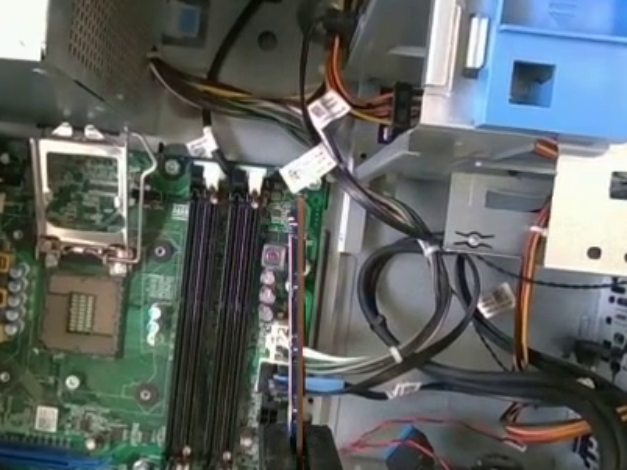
* **pixel (167, 181) depth:** 12 in.
* **estimated depth of pixel (371, 263):** 13 in.
* **pixel (264, 38) distance from lens:** 13 in.
* **est. distance pixel (371, 263) to pixel (264, 38):** 5 in.
* **pixel (415, 142) z distance from camera:** 7 in.
